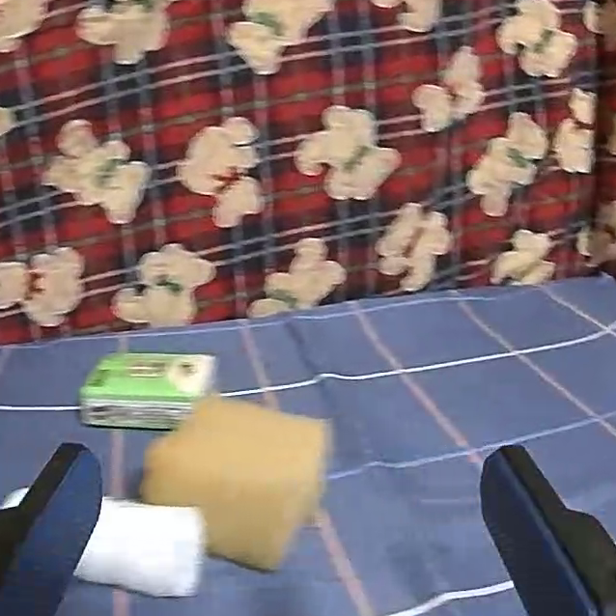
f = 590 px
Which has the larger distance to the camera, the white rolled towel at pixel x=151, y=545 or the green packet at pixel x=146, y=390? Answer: green packet
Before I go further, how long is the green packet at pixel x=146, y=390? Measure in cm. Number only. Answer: 7.5
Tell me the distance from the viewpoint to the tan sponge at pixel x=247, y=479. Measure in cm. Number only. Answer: 21.9
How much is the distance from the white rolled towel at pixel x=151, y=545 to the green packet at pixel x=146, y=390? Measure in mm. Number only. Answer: 121
